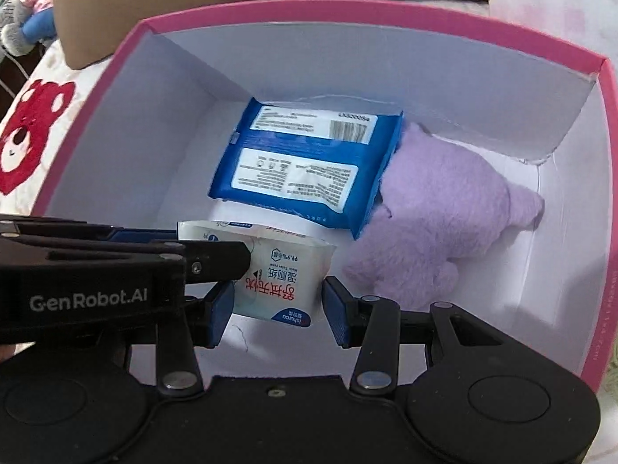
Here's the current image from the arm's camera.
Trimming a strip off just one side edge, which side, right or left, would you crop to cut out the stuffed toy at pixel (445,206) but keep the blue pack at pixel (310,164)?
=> right
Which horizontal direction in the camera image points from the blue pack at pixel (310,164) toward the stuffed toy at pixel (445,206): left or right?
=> right
